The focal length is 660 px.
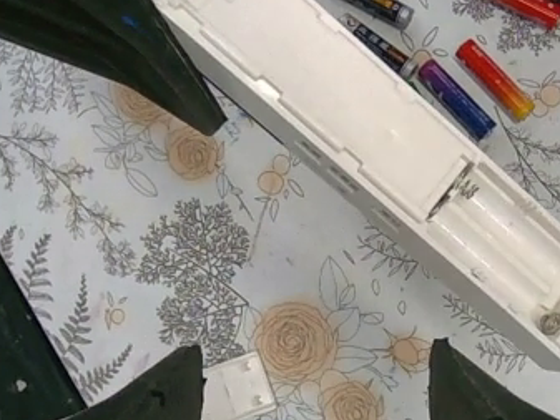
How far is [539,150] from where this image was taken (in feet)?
0.96

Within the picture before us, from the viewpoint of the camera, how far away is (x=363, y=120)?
0.17 meters

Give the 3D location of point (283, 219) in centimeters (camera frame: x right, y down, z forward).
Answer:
(0.2, 0.5, 31.6)

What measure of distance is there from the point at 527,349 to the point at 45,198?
256mm

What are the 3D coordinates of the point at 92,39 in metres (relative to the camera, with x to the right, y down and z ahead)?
(-0.048, -0.043, 0.176)

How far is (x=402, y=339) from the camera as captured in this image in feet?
0.97

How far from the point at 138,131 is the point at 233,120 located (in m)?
0.05

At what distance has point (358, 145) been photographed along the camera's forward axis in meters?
0.17

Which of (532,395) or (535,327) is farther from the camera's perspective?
(532,395)

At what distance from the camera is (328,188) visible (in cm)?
31.3

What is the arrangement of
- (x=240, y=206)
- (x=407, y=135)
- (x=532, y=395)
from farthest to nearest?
1. (x=240, y=206)
2. (x=532, y=395)
3. (x=407, y=135)

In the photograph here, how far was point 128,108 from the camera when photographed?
339mm

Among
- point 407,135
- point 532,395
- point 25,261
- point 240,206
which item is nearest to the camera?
point 407,135

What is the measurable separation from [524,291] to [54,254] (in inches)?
9.71

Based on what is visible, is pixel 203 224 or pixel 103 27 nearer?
pixel 103 27

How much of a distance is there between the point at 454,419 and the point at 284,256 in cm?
20.1

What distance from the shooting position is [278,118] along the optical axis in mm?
169

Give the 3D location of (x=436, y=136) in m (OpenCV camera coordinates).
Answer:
(0.040, -0.019, 0.169)

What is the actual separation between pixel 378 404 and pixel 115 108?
19.6cm

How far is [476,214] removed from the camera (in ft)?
0.56

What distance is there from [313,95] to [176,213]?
0.575 ft

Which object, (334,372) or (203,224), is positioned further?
(203,224)

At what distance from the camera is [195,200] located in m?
0.33
